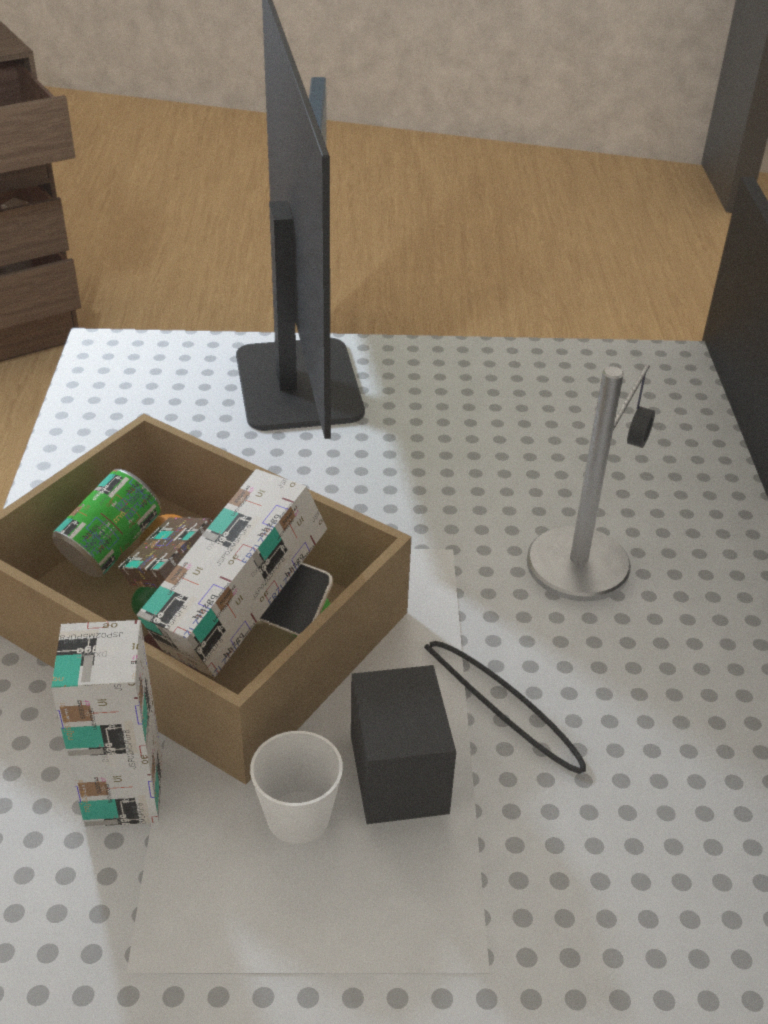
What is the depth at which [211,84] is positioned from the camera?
13.983 feet

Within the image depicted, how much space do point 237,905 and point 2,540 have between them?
1.652ft

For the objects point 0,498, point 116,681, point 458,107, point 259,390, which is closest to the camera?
point 116,681

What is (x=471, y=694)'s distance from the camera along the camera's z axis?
4.186ft

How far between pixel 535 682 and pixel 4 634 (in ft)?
1.97

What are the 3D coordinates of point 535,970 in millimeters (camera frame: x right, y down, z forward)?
(135, 408, 1033)

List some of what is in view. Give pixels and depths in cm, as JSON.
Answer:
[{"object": "monitor", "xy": [297, 266], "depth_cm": 153.9}]

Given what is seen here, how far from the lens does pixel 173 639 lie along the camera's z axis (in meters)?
1.16

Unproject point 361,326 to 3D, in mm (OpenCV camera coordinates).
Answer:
(-61, -503, 3151)

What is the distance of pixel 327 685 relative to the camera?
125.2 centimetres

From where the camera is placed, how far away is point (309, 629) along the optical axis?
1177 millimetres

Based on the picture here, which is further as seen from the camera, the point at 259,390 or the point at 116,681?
the point at 259,390

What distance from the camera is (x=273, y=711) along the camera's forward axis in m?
1.16

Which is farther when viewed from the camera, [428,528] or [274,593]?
[428,528]

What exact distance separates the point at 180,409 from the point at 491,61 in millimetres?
2770

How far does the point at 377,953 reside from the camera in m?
1.04

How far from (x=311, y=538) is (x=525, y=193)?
2.83m

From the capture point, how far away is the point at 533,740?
4.002 ft
